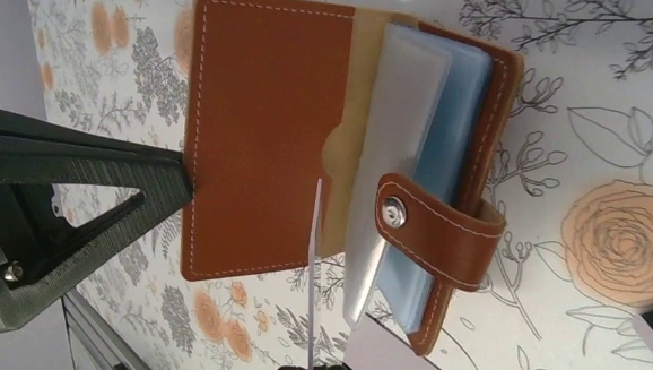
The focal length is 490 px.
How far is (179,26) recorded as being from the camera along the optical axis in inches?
12.25

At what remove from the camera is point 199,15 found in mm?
147

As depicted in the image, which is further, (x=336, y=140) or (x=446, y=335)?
(x=446, y=335)

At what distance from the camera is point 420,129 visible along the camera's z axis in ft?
0.458

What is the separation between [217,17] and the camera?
0.148 meters

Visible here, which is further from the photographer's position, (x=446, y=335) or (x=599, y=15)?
(x=446, y=335)

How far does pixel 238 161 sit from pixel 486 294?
10.6cm

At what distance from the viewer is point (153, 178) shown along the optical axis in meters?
0.161

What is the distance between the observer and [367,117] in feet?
0.581

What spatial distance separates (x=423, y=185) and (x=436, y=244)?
0.020m

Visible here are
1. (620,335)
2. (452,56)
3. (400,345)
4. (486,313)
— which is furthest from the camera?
(400,345)

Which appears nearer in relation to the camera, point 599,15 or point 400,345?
point 599,15

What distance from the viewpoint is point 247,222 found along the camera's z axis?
18.0cm

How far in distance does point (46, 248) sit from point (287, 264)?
0.090 m

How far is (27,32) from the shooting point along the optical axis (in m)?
0.582

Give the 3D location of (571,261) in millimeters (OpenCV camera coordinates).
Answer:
(80, 25, 161)

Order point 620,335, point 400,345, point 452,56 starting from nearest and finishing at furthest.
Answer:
point 452,56 → point 620,335 → point 400,345

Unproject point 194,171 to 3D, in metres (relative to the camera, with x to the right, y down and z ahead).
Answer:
(-0.045, -0.005, 0.166)

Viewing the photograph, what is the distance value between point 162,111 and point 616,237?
29.7 centimetres

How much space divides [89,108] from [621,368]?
459 mm

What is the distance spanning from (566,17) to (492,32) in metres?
0.024

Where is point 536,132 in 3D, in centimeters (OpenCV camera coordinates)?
(6.8, -1.7, 16.2)

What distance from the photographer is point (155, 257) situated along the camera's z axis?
0.412m
